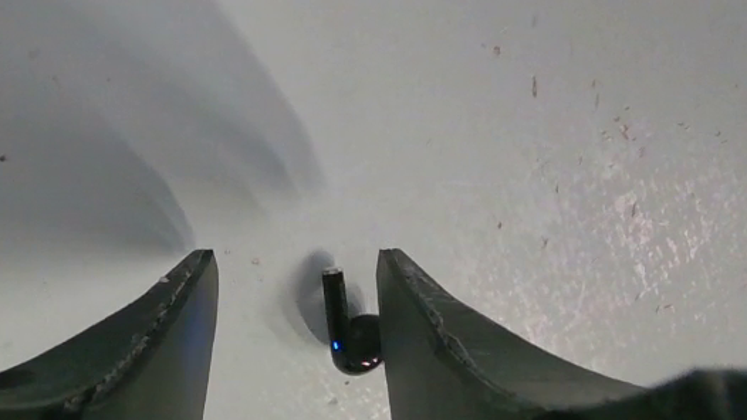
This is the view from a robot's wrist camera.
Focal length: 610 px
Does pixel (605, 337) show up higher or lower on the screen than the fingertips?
Lower
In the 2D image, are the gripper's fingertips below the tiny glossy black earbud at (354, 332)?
No
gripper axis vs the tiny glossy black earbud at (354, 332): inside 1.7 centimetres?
No
